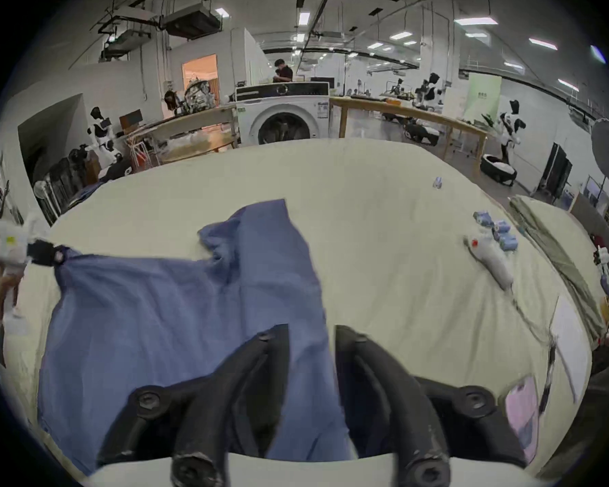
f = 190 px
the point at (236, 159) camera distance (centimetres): 60.4
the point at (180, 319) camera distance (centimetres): 19.9
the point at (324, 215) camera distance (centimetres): 34.6
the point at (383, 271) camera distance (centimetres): 25.2
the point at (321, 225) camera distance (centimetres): 32.6
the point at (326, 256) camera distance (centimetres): 27.7
